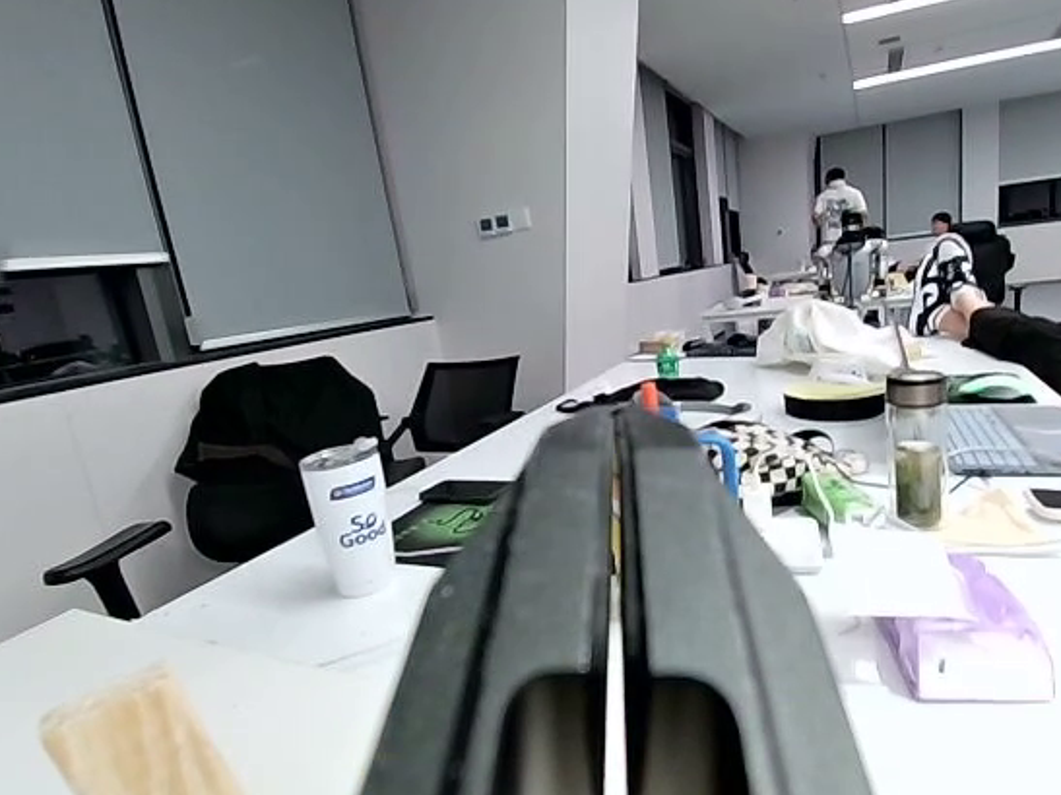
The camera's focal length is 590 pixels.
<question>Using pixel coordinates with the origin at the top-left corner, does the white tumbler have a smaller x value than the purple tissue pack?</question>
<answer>yes</answer>
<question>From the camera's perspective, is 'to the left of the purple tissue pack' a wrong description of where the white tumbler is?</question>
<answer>no</answer>
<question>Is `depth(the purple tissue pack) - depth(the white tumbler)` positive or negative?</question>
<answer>negative</answer>
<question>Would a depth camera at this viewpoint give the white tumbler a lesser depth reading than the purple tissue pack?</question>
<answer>no</answer>
